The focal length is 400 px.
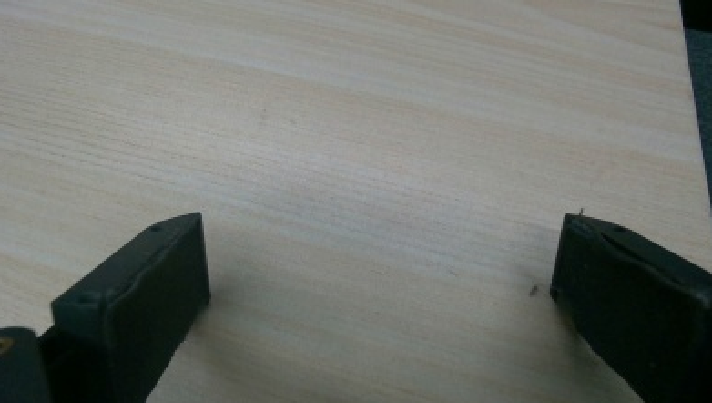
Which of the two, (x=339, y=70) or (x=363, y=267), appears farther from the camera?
(x=339, y=70)

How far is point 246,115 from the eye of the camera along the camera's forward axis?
12.7 cm

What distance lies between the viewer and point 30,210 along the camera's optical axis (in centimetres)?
11.0

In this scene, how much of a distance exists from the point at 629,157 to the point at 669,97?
3.2 centimetres

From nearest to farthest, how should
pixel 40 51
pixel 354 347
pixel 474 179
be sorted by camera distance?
pixel 354 347
pixel 474 179
pixel 40 51

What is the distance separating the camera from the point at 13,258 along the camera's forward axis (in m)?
0.103

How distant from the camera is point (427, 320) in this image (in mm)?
99

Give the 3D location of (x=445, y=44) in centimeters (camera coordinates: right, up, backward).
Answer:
(3.2, 5.6, -14.3)

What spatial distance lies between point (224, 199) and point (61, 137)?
0.060 m

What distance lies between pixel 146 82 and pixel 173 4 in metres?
0.041

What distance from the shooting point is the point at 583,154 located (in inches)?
4.81

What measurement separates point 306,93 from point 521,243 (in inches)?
3.17

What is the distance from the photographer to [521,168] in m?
0.119

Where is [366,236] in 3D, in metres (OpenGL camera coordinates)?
(0.003, -0.009, -0.108)

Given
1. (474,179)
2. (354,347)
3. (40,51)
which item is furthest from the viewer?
(40,51)

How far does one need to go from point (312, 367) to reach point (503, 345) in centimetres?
4.6

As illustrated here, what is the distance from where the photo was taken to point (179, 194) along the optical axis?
11.3cm

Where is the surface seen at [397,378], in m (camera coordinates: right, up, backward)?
(0.010, -0.041, -0.092)

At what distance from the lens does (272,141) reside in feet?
0.401

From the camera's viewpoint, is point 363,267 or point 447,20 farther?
point 447,20

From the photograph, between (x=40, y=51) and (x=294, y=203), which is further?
(x=40, y=51)

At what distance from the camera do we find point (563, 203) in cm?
11.4

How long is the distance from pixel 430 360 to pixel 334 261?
34mm
